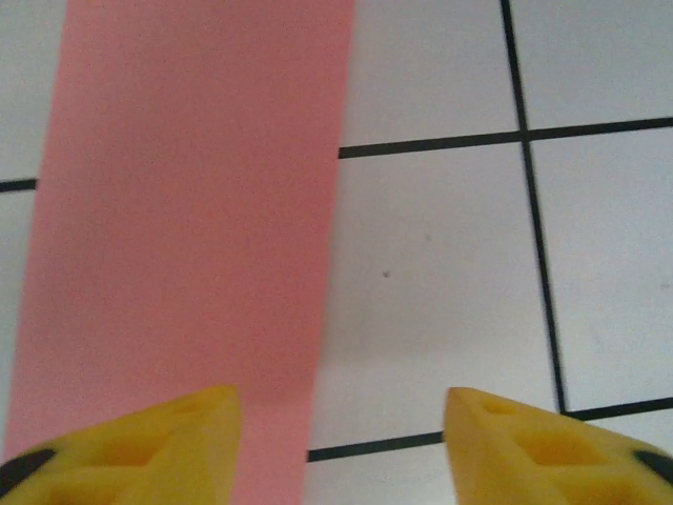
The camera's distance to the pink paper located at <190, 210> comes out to 14 cm.
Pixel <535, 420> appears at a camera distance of 7 cm.
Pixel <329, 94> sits 14 cm from the camera.
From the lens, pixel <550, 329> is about 14 cm away.
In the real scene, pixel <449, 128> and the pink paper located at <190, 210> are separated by 9 cm, point to point.
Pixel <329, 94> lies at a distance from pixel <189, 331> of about 9 cm.
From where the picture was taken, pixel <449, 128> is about 15 cm away.
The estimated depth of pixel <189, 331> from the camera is 14 cm.
